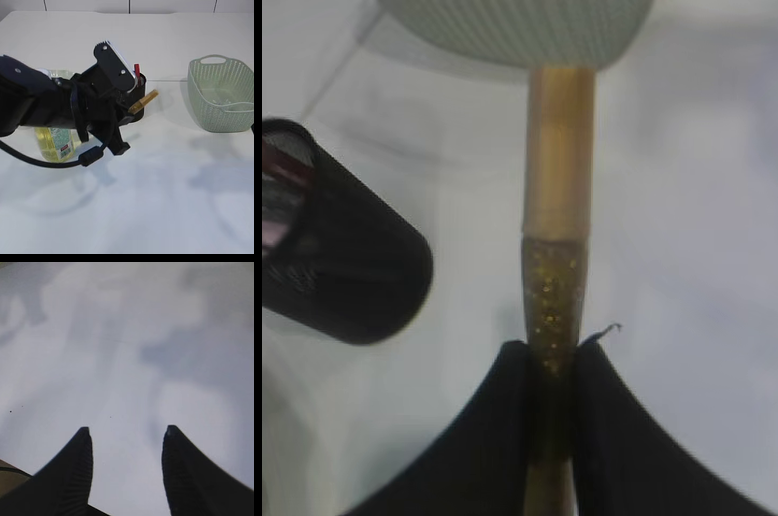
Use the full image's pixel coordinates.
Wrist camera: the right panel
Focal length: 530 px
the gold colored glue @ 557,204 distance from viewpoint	10 cm
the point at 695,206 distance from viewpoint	28 cm
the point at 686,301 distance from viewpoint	26 cm
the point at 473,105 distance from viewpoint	37 cm
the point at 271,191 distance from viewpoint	26 cm
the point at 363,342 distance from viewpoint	31 cm
